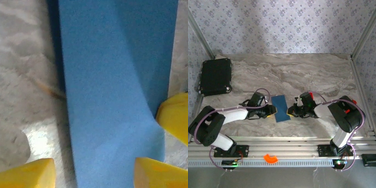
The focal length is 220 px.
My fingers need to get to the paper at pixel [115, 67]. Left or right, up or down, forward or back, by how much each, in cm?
1.2 cm right; 3.2 cm up; 4.2 cm forward
